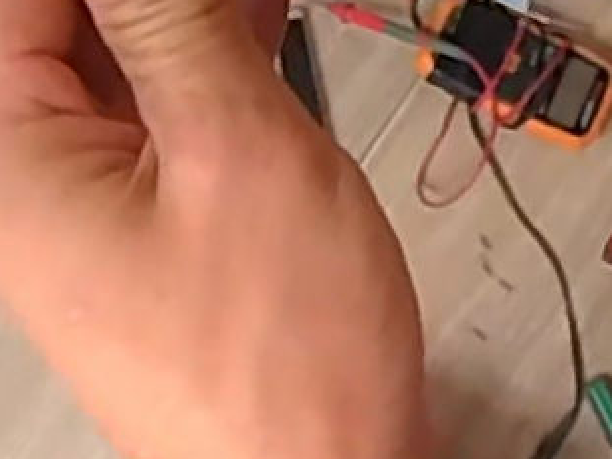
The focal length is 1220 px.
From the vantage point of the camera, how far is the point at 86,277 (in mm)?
189

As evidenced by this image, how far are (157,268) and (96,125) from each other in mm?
29

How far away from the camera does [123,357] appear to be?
0.19m

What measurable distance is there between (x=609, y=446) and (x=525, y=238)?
5.07 inches

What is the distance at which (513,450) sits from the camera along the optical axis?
0.72m

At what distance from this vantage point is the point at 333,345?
19.1 cm

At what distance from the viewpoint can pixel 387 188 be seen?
73.5 centimetres

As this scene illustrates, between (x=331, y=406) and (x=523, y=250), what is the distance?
1.862ft

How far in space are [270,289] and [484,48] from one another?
0.57m

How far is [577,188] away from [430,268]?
4.03 inches

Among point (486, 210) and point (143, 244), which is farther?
point (486, 210)

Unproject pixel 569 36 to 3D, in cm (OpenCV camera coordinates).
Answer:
(15.8, -11.7, 74.9)

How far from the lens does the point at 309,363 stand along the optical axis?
7.45 inches

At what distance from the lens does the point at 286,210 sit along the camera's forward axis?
0.616 ft

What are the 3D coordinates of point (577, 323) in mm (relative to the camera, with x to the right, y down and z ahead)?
(160, 56, 741)

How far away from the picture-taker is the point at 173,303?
187 millimetres

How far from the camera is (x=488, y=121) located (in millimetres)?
740

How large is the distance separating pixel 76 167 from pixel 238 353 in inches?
1.54

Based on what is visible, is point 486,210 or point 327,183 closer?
point 327,183

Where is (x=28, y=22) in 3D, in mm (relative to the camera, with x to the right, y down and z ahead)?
(-47, -35, 203)
